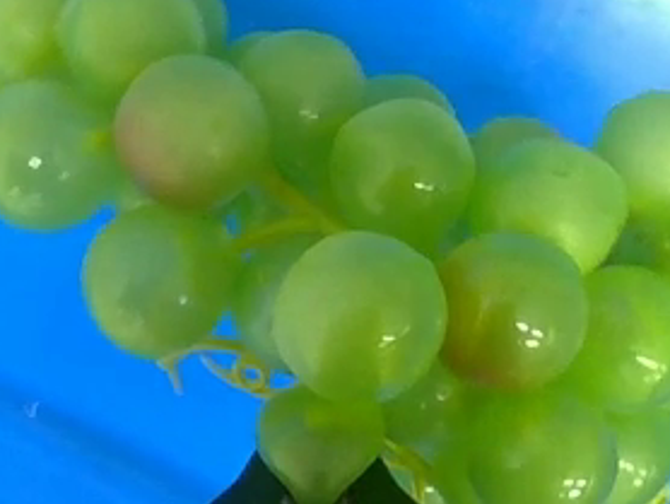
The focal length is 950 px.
estimated depth of the surface at 95,333 (m)	0.243
camera range to the surface at 30,184 (m)	0.147
farther target (the surface at 324,278, the surface at 623,148)	surface at 623,148
more remote of the surface at 261,324 and the surface at 27,355	surface at 27,355
distance camera to the surface at 68,391 (m)	0.247
